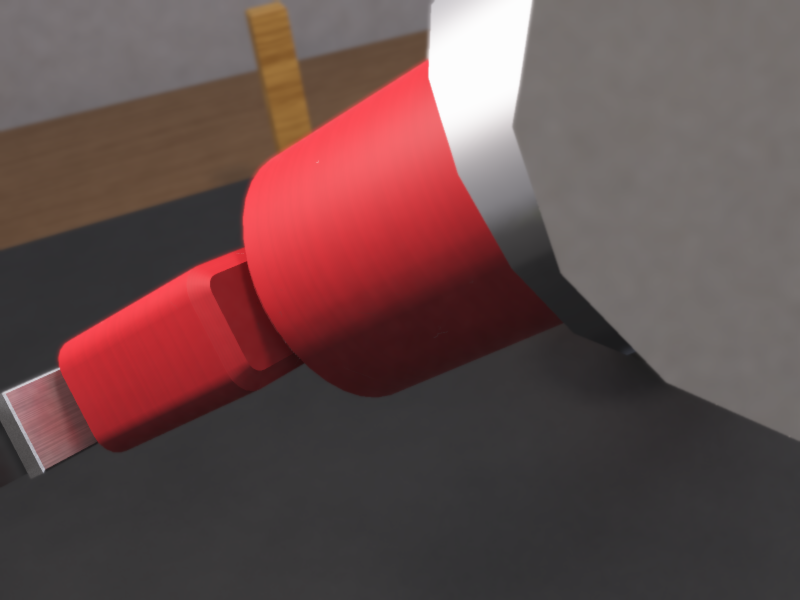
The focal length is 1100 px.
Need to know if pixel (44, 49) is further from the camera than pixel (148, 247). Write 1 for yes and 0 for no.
1
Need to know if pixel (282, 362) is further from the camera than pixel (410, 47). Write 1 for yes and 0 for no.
0
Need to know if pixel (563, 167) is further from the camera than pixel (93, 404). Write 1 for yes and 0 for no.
0
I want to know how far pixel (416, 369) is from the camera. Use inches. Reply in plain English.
Somewhere near 9.3 inches.
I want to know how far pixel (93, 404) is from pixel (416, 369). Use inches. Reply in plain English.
I'd say 3.0 inches.
